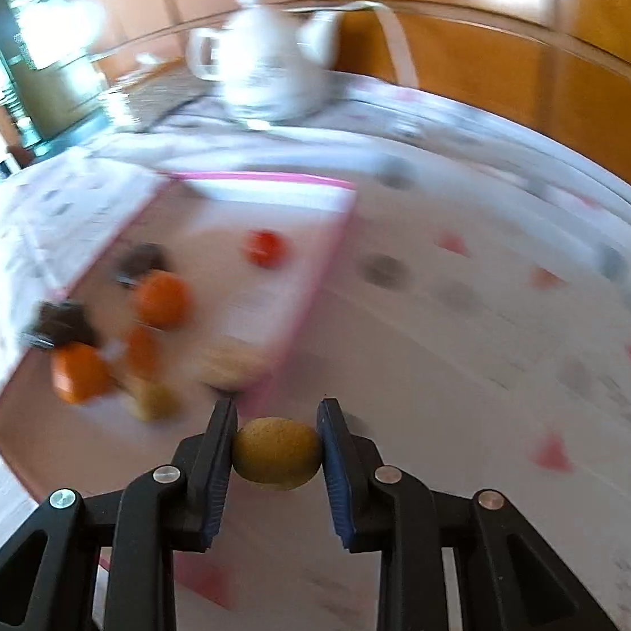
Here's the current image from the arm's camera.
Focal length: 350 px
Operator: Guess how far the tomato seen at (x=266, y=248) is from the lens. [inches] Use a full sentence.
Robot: The distance between the lens and the tomato seen at (x=266, y=248) is 9.5 inches.
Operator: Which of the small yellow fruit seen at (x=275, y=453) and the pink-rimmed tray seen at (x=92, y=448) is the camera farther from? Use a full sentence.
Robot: Given the small yellow fruit seen at (x=275, y=453) and the pink-rimmed tray seen at (x=92, y=448), the farther one from the lens is the pink-rimmed tray.
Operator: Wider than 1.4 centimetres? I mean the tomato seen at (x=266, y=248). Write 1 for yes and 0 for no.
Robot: 1
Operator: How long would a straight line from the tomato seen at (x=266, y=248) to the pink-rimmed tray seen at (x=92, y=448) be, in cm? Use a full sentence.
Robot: A straight line from the tomato seen at (x=266, y=248) to the pink-rimmed tray seen at (x=92, y=448) would be 18.1 centimetres long.
